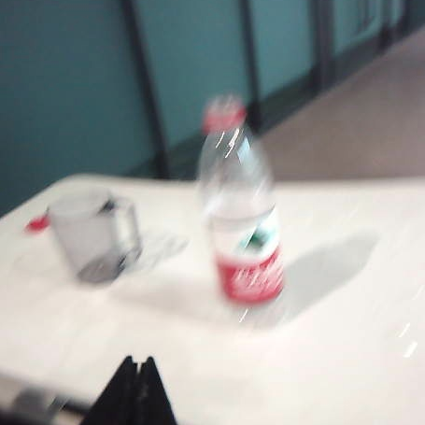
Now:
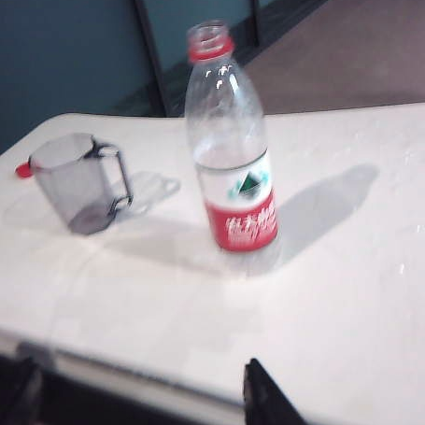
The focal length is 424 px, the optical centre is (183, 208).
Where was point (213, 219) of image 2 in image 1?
[221, 269]
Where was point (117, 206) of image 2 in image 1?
[126, 259]
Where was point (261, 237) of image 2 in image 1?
[268, 289]
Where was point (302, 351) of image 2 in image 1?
[307, 405]
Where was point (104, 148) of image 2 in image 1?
[119, 201]
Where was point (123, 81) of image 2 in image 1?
[133, 152]
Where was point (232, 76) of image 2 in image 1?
[245, 138]
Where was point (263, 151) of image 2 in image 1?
[272, 207]
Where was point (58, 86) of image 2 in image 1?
[72, 152]
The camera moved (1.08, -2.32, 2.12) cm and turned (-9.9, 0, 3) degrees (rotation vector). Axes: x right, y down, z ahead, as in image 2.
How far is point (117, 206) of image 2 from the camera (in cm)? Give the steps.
Same point in image 1: (126, 259)
Lens distortion: small
With the camera's turn undone = (126, 259) rotated by (9.9, 0, -3) degrees = (127, 188)
Shift in y = 188 - 206 = -18 px
Pixels from centre = 188 - 208 = -20 px
Depth = (focal length · move down - pixels from centre · move ahead) / shift = (424 · (-2.32) - (-20) · 2.12) / (-18) = (-983.68 - (-42.4)) / (-18) = -941.28 / (-18) = 52.3 cm
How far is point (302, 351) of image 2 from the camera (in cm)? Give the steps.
Same point in image 1: (307, 405)
Lens distortion: small
With the camera's turn undone = (307, 405) rotated by (9.9, 0, -3) degrees = (307, 316)
Shift in y = 316 - 351 = -35 px
Pixels from centre = 316 - 208 = 108 px
Depth = (focal length · move down - pixels from centre · move ahead) / shift = (424 · (-2.32) - 108 · 2.12) / (-35) = (-983.68 - 228.96) / (-35) = -1212.64 / (-35) = 34.6 cm
